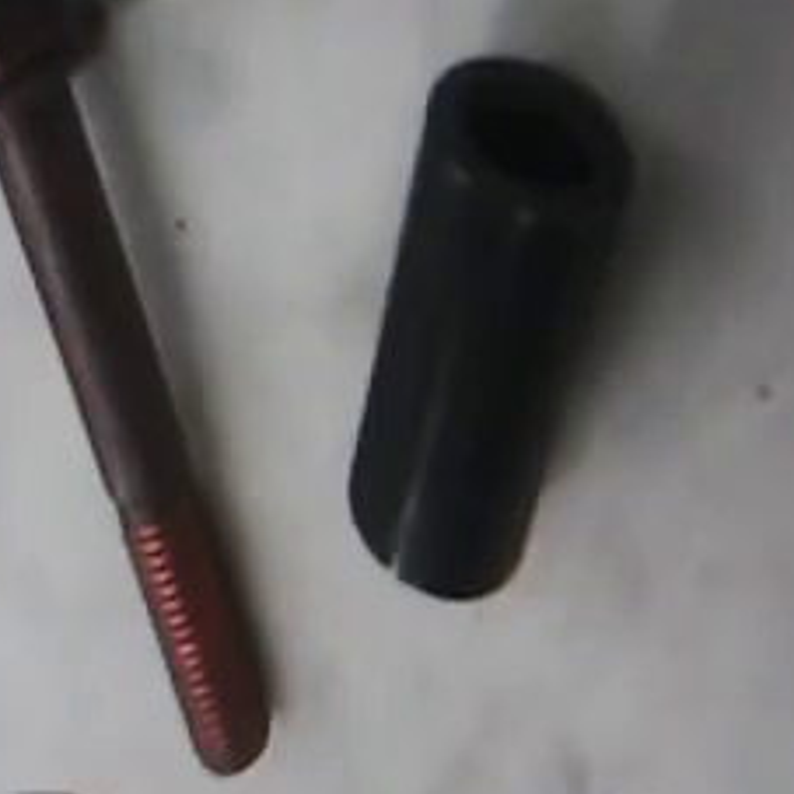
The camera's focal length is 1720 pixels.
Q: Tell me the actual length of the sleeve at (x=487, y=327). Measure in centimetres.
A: About 4.3 centimeters
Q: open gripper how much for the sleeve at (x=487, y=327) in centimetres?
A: About 1.4 centimeters
